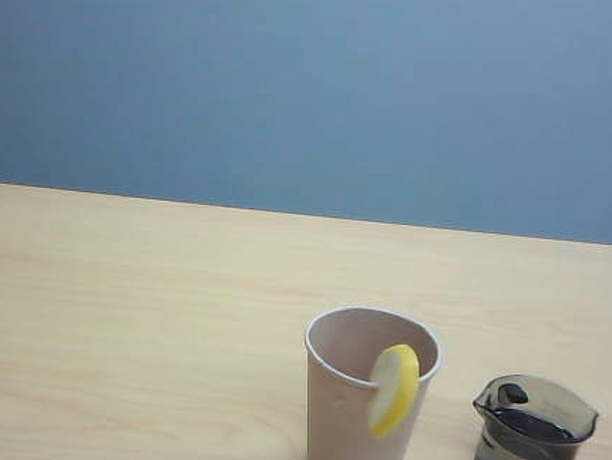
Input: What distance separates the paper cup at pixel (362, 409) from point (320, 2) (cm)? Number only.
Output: 47.5
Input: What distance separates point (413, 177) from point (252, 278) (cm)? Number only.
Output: 24.2
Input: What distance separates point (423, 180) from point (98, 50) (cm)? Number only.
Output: 38.1
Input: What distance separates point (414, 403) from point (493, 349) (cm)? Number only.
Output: 22.2
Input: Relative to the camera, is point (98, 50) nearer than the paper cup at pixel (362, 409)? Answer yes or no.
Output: No
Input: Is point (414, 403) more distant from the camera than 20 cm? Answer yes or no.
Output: Yes
